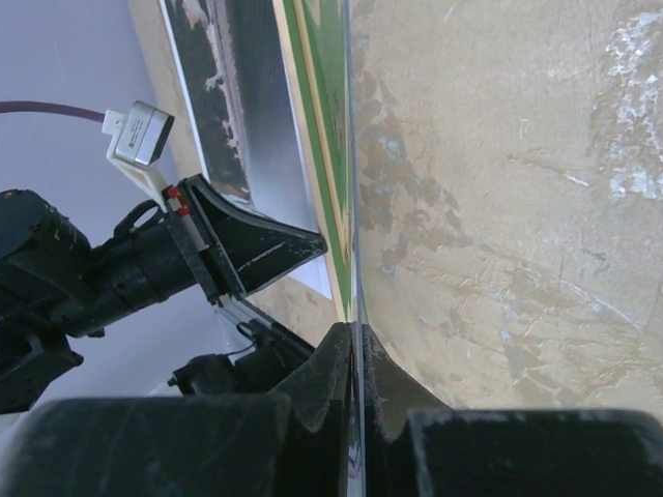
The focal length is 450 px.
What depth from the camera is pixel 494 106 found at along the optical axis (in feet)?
0.745

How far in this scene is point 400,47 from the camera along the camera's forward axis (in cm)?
26.8

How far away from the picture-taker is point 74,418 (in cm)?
3.4

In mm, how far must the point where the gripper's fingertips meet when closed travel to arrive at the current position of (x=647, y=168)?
140

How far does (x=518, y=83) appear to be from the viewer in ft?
0.696

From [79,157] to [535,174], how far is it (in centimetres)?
70.5

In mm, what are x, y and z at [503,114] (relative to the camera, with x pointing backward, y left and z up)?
(-225, -88, 68)

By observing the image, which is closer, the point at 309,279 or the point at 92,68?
the point at 309,279

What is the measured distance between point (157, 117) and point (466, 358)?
0.271 metres

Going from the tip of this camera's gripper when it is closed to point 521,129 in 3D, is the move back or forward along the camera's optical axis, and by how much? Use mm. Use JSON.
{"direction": "forward", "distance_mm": 72}

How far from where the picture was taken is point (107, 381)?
2.642ft

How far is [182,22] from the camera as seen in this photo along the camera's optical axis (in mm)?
525

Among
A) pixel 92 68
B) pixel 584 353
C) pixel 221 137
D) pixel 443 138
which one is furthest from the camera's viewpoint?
pixel 92 68

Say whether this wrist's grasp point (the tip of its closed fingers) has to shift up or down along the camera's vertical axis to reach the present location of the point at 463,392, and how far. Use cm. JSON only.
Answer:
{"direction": "down", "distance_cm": 7.9}

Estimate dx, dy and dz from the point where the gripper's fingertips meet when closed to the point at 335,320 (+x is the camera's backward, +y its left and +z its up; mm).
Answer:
(-318, 3, -46)

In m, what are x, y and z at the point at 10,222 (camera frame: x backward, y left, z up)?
(-0.277, 0.190, 0.016)

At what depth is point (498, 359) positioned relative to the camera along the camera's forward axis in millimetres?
286

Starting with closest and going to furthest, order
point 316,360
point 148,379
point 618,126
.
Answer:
point 316,360 < point 618,126 < point 148,379

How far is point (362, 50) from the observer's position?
29.6cm

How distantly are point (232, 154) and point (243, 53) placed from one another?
136 mm

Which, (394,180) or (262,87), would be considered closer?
(394,180)

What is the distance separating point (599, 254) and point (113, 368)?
81.5cm

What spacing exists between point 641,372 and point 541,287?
0.062m

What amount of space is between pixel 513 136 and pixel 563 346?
0.389ft

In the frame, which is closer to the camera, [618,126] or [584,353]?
[618,126]

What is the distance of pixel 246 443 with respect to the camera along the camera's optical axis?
0.104 ft

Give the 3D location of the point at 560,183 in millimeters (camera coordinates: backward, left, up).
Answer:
(-211, -111, 31)
